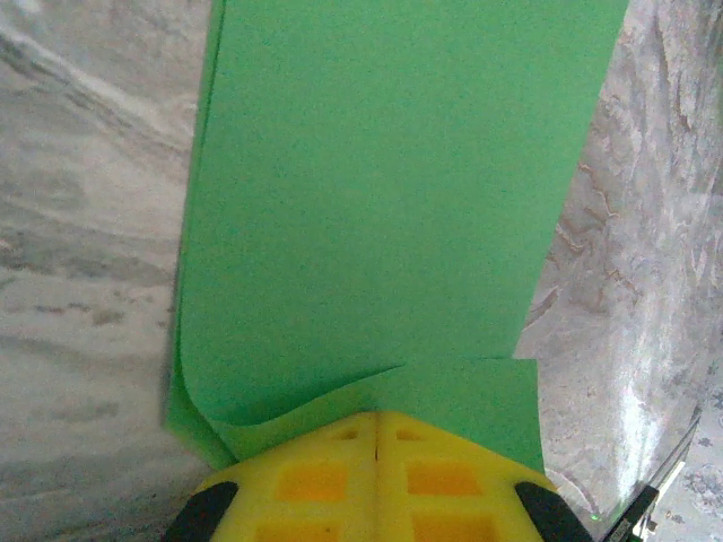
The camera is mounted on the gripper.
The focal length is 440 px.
Is the sheet at x=385, y=203 further back in the scene than the surface at x=555, y=422? (Y/N)
N.

The surface at x=507, y=78 or the surface at x=633, y=55: which one is nearer the camera? Use a full sentence.
Between the surface at x=507, y=78 and the surface at x=633, y=55, the lens is nearest to the surface at x=507, y=78.

Work out how far the surface at x=438, y=466 is from the camera's viewpoint. Use cm. Roughly is fine. Use a full sentence.
Measured from the camera, the surface at x=438, y=466 is 7 cm away.

Which is nearer to the camera, would you say: the surface at x=312, y=373 or the surface at x=129, y=404? Use a full sentence.
Of the surface at x=312, y=373 and the surface at x=129, y=404, the one in front from the camera's view is the surface at x=129, y=404.

Straight-line distance, the surface at x=507, y=78 to the sheet at x=385, y=203 (cm)? Roughly is fine. Use a full sentence.
The sheet at x=385, y=203 lies at a distance from the surface at x=507, y=78 of about 4 cm.

